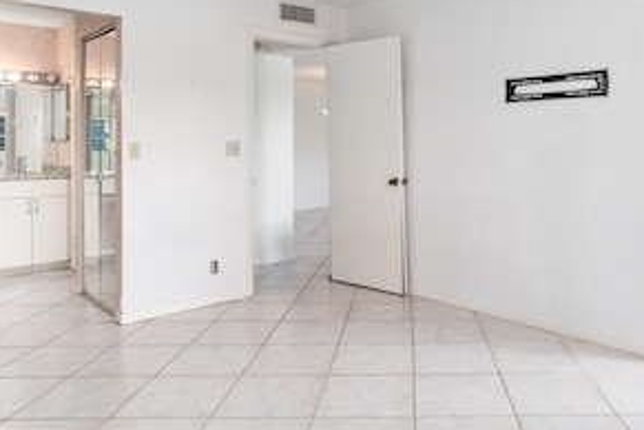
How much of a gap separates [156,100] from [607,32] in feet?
10.2

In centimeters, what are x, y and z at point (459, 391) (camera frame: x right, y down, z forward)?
(71, 87, 286)

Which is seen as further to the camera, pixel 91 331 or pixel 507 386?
pixel 91 331

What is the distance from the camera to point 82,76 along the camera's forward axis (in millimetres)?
4893

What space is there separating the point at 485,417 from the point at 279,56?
4630mm

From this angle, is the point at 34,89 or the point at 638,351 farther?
the point at 34,89

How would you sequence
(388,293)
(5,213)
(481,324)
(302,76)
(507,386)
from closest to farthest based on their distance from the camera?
(507,386) < (481,324) < (388,293) < (5,213) < (302,76)

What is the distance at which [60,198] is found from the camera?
237 inches

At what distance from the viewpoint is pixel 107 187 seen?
16.0 feet

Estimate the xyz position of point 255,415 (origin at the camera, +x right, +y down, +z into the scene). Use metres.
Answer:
(-0.26, 0.89, 2.79)

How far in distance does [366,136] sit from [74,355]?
2.53m

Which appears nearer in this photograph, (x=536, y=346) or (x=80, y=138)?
(x=536, y=346)

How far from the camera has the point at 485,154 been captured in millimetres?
3907

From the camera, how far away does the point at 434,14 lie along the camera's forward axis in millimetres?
4162

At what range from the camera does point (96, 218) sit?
5306 mm

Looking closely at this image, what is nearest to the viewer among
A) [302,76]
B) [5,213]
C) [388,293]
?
[388,293]

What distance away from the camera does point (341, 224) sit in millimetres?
5089

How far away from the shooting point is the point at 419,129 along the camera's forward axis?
4.41 m

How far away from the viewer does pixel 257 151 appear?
6063 mm

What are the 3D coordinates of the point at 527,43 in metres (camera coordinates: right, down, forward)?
(1.40, -1.16, 3.50)

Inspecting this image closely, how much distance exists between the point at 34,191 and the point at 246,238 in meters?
2.40

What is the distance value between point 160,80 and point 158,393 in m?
2.18

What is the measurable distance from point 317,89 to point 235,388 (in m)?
8.05
